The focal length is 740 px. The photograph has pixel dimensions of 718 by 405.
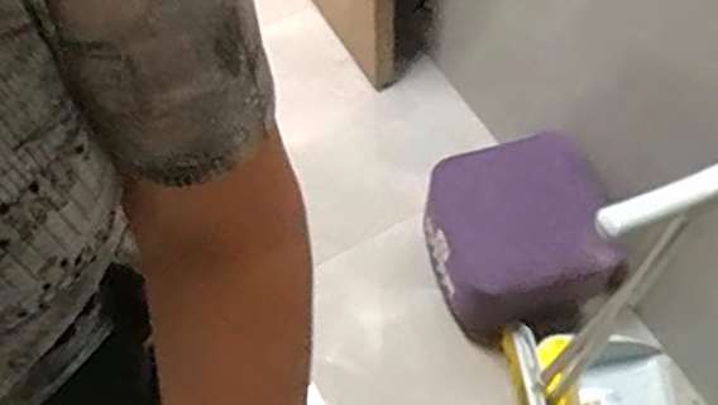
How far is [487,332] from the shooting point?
135.8 centimetres

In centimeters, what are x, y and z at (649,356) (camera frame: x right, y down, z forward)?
(52.6, 27.8, 133.5)

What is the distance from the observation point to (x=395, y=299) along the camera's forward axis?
1447 millimetres

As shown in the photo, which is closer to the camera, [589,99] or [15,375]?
[15,375]

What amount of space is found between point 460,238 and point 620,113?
0.333 m

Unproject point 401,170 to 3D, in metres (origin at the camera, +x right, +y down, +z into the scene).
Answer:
(0.090, -0.068, 1.560)

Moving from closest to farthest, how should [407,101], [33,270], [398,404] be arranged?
[33,270] < [398,404] < [407,101]

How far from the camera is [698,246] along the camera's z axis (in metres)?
1.216

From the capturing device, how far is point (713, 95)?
100.5 cm

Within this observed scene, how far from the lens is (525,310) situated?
4.354ft

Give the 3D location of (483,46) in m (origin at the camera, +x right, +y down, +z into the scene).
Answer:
(0.247, -0.309, 1.459)

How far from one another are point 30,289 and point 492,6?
1.208 meters

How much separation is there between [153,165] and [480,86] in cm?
133.9

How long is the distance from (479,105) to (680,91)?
0.579 meters

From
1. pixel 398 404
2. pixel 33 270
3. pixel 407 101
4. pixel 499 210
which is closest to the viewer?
pixel 33 270

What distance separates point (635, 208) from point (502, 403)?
856 mm

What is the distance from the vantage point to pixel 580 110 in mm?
1307

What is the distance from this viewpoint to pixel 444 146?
5.209 ft

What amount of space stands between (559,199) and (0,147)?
106.7 cm

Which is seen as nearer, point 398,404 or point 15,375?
point 15,375

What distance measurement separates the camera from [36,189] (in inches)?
9.66

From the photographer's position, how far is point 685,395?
4.287 ft
